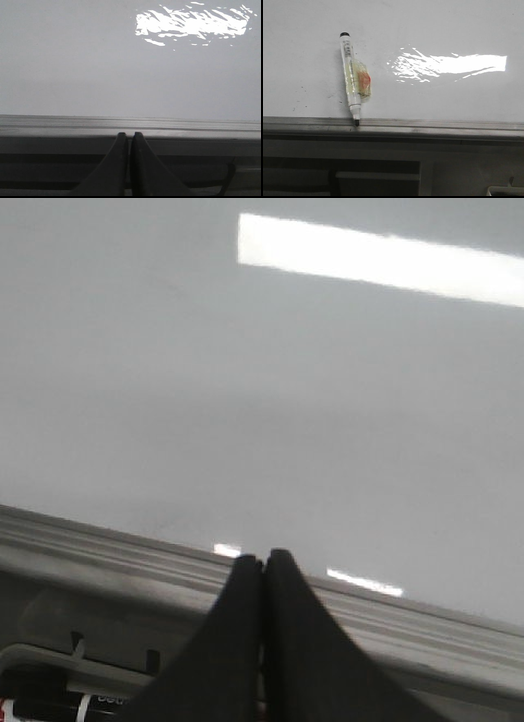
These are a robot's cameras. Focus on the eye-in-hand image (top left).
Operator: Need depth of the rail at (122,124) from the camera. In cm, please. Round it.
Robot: 18 centimeters
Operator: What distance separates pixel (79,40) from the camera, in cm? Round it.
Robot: 20 centimeters
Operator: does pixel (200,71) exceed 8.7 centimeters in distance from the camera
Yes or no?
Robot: Yes
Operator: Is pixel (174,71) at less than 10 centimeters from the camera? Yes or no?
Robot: No
